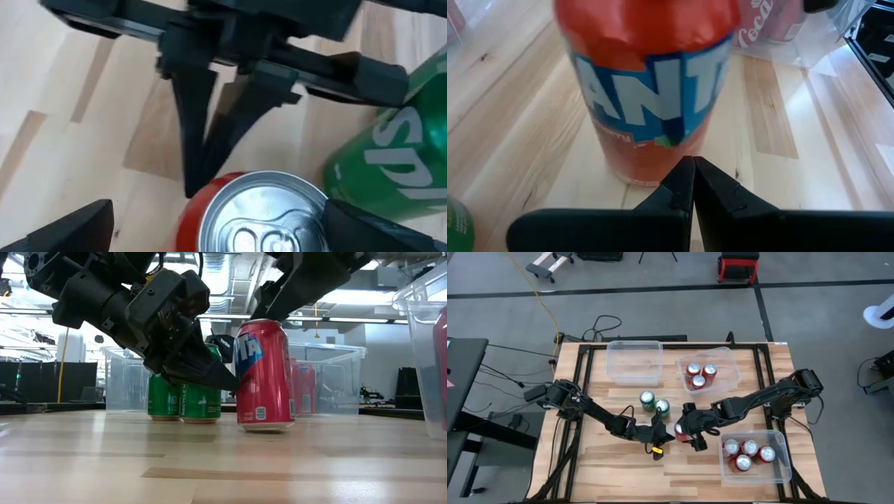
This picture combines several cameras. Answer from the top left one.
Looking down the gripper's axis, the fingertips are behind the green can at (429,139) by 3.8 cm.
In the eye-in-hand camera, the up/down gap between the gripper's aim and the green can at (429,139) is 1.6 cm up.
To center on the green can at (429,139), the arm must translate right.
